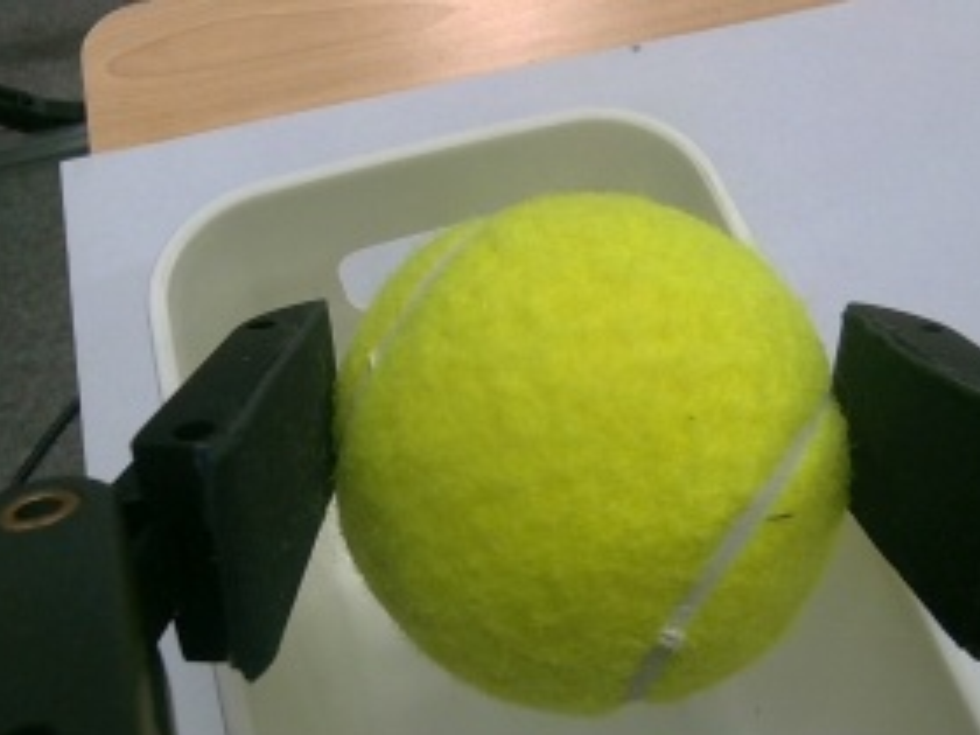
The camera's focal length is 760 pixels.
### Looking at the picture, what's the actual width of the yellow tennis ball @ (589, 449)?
66 millimetres.

